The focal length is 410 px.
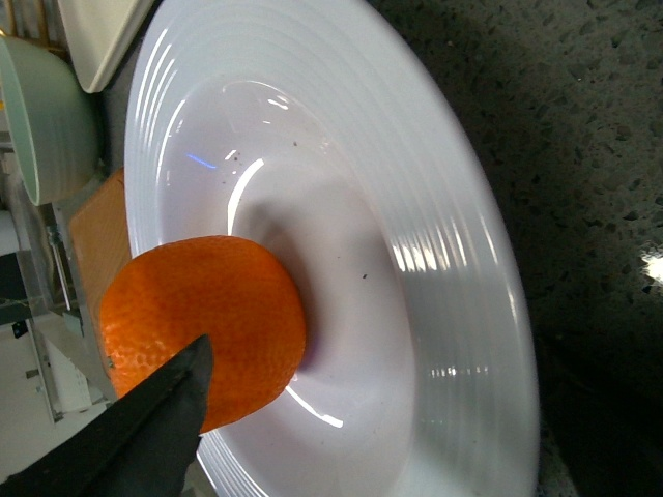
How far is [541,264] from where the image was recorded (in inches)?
3.79

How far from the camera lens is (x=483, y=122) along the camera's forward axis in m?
0.098

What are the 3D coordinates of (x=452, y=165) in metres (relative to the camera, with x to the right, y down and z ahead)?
(0.020, -0.015, 0.070)

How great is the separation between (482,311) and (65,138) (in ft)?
1.209

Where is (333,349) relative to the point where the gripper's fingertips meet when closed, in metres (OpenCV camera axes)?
(-0.007, 0.013, 0.054)

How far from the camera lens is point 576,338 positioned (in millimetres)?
93

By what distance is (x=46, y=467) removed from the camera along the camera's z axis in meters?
0.060

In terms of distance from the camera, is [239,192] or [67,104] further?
[67,104]

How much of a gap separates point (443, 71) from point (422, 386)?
0.248ft

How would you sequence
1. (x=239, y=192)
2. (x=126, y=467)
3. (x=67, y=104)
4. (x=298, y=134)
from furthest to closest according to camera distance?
1. (x=67, y=104)
2. (x=239, y=192)
3. (x=298, y=134)
4. (x=126, y=467)

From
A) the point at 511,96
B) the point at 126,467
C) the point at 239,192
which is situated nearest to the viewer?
the point at 126,467

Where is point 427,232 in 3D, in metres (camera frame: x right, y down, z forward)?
(0.019, -0.004, 0.080)

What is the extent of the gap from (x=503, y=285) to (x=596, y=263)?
0.110 ft

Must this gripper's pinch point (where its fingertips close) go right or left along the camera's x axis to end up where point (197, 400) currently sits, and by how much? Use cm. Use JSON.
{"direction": "left", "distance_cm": 3.7}

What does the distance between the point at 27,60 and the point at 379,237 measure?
344mm

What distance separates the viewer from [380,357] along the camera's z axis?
5.32 inches

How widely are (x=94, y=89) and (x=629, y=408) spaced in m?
0.368

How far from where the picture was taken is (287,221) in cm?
15.8

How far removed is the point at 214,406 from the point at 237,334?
2.4 centimetres

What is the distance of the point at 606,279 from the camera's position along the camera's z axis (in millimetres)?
87

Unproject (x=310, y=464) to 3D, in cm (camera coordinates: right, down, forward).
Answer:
(-0.9, 8.2, 16.0)

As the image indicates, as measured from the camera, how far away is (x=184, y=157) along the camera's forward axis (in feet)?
0.584

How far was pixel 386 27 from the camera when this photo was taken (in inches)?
2.85

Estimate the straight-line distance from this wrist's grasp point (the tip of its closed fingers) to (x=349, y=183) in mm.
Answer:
52

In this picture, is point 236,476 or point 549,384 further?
point 236,476

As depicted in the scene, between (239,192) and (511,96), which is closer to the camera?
(511,96)

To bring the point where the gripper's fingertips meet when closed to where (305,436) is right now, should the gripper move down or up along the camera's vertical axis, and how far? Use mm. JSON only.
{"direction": "down", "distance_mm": 52}
